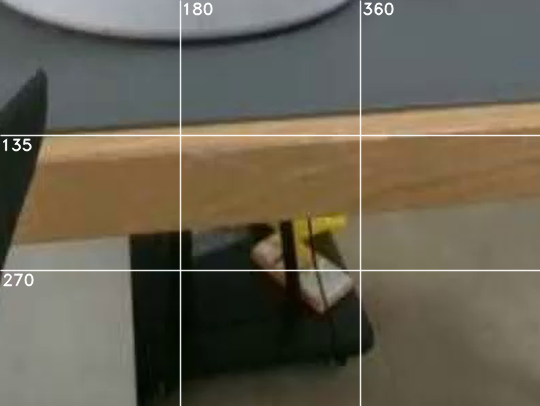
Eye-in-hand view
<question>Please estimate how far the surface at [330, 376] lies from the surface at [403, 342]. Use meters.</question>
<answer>Approx. 0.17 metres</answer>
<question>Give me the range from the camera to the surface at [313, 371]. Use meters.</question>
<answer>Approx. 1.30 metres</answer>
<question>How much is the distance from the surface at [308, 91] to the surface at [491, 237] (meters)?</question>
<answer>Approx. 1.48 metres</answer>
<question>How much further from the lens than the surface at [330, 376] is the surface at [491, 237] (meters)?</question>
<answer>Approx. 0.36 metres</answer>
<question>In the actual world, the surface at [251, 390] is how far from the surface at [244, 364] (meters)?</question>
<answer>Approx. 0.04 metres</answer>
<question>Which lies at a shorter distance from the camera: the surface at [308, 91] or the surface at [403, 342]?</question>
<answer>The surface at [308, 91]</answer>
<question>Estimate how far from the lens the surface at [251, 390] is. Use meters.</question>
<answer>Approx. 1.26 metres</answer>
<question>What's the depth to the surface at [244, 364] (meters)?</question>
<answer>Approx. 1.24 metres</answer>
